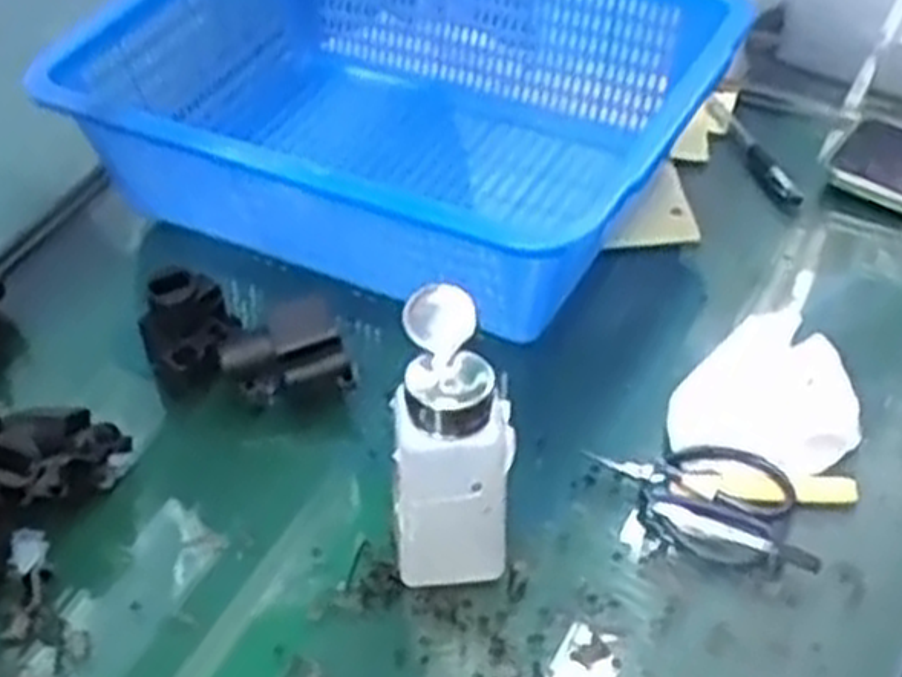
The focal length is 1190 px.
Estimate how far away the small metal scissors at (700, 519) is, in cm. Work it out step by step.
Edges: (583, 452), (819, 569)
Actual size across the view ≈ 14.3 cm
Size in pixels = sqrt((819 - 583)^2 + (569 - 452)^2) = 263 px
Depth = focal length * actual size / size in pixels = 1190 * 14.3 / 263 = 64.7 cm
